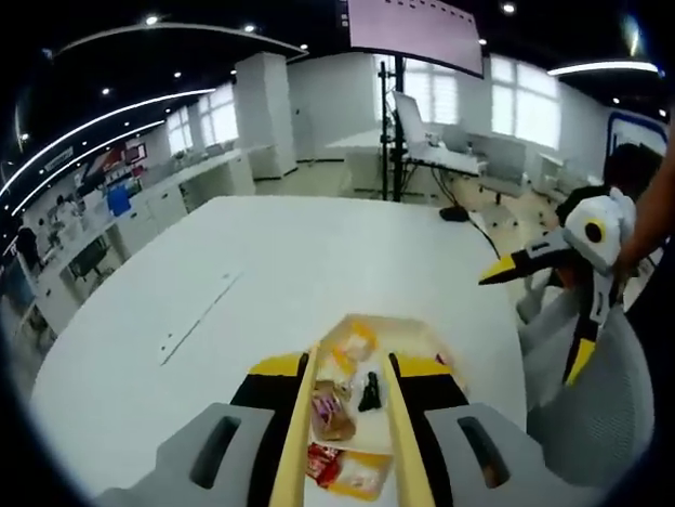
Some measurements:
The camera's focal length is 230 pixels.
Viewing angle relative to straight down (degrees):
56 deg
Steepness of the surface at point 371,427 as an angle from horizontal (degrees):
5 deg
